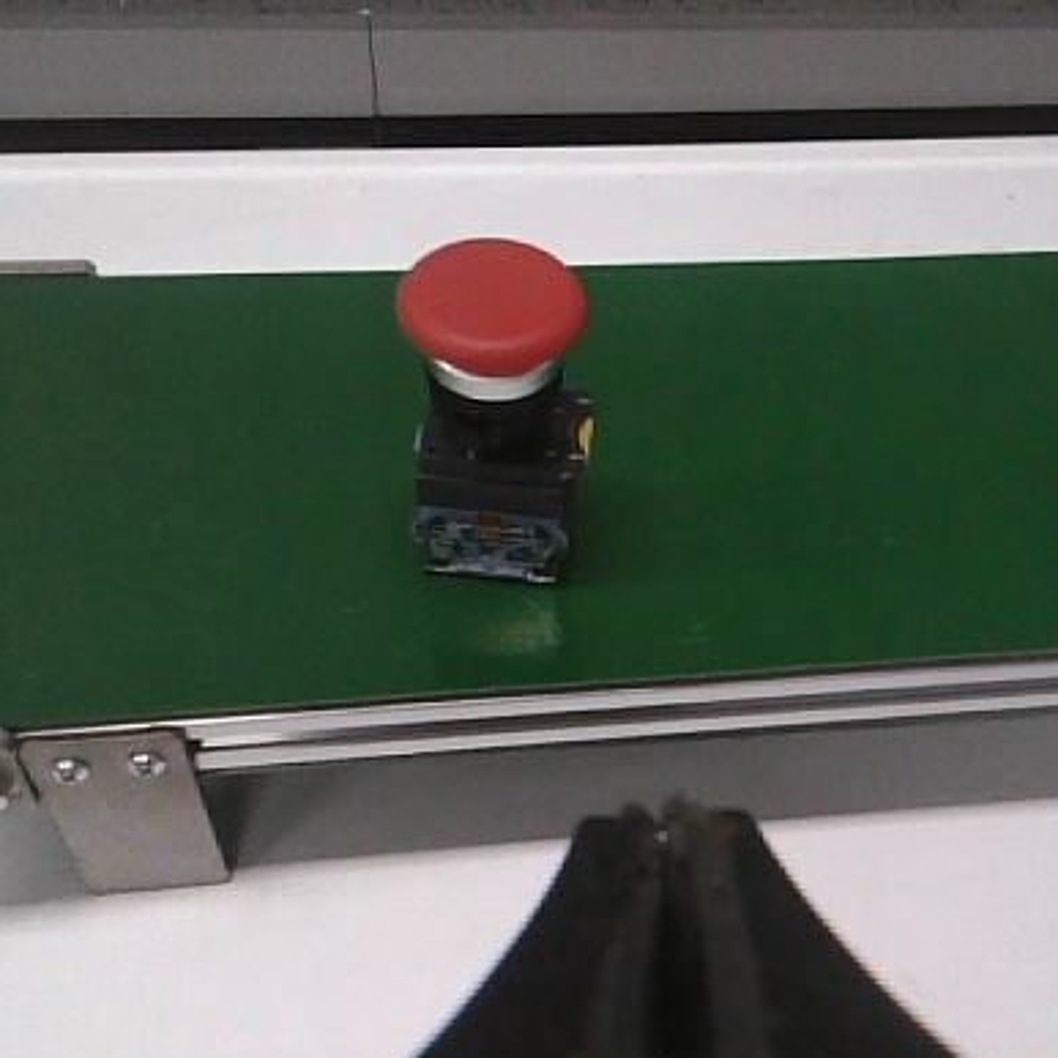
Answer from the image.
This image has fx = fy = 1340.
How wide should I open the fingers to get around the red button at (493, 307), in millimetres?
37 millimetres, roughly.
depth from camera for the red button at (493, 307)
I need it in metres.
I'd say 0.264 metres.
